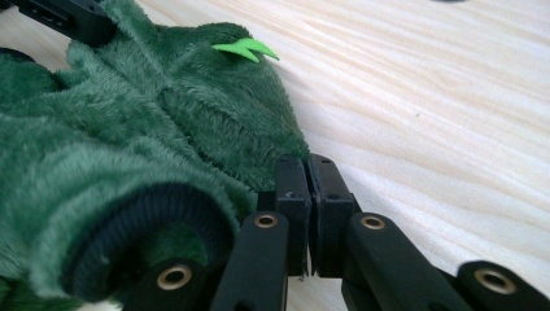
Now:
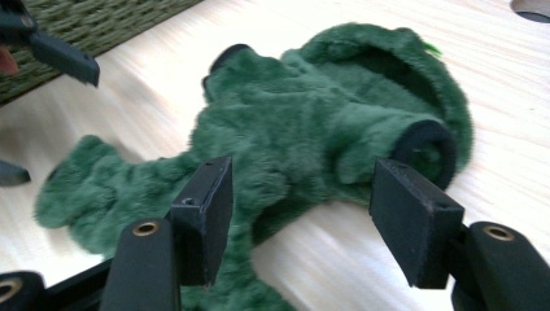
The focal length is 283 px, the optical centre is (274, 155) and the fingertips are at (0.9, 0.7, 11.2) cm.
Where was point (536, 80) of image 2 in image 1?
[426, 76]
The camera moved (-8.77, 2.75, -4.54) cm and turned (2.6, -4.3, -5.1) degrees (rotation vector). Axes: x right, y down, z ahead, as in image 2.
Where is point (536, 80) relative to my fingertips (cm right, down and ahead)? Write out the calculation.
Match in image 1: (426, 76)
Lens distortion: small
With the camera's turn undone = (426, 76) rotated by (-2.6, 4.3, 5.1) degrees = (459, 102)
Disparity in x = 459 − 536 = -77 px
Pixels from centre = 459 − 274 = 185 px
Depth = (focal length × move right − pixels from centre × move ahead) ÷ disparity = (283 × (-8.77) − 185 × (-4.54)) ÷ (-77) = (-2481.91 − (-839.9)) ÷ (-77) = -1642.01 ÷ (-77) = 21.3 cm
Right of the camera ≈ 19.9 cm
Down from the camera ≈ -5.7 cm
From the fingertips = (right, down, depth) − fingertips = (19.9, -5.7, 21.3) − (0.9, 0.7, 11.2) = (19.0, -6.4, 10.1) cm
Between the fingers? no
